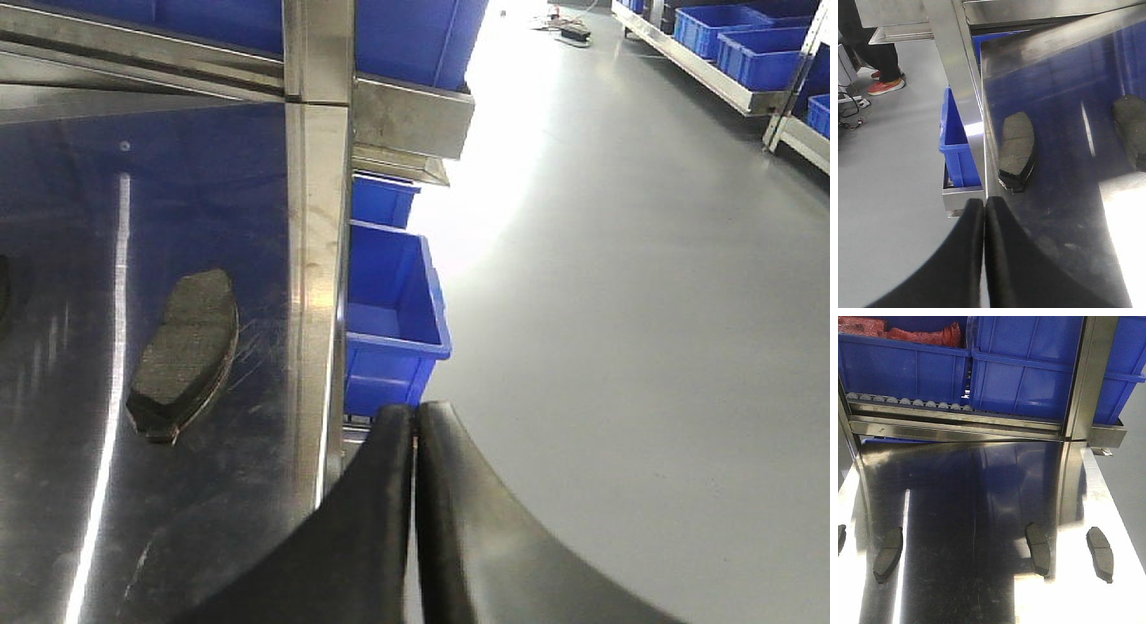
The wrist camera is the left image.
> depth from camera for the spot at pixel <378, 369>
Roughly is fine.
1.0 meters
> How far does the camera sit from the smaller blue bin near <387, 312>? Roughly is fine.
1.4 meters
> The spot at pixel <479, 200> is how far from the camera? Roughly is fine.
2.3 meters
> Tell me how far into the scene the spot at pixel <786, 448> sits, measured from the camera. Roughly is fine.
1.5 meters
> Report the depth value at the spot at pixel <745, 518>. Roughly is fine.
1.3 meters
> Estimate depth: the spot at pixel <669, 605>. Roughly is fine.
1.2 meters
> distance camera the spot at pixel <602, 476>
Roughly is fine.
1.4 meters
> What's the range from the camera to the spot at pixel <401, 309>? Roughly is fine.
1.3 meters
